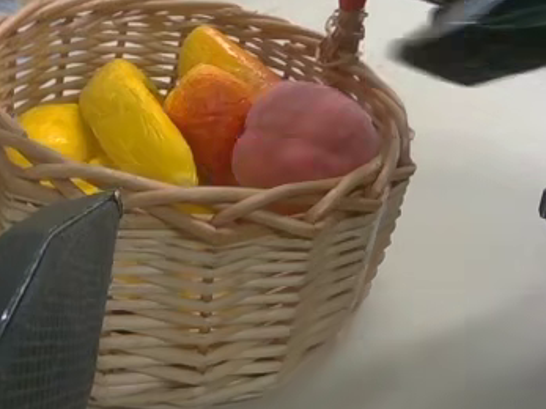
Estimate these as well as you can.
Operator: How far apart are the point at [88, 181] and the pinkish-red fruit at [307, 136] in real space, point to point?
Robot: Approx. 4.0 in.
Operator: I need to know: is the point at [62, 60] over 18 in from the camera?
Robot: Nope.
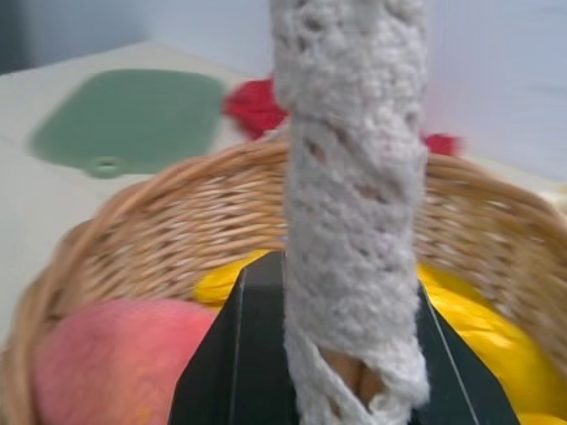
Operator: How far apart are the point at [549, 366] and the point at [441, 280] in real space, point to point?
Robot: Approx. 2.3 in.
Operator: I need to know: is the point at [441, 280] over 21 in from the camera?
Robot: Nope.
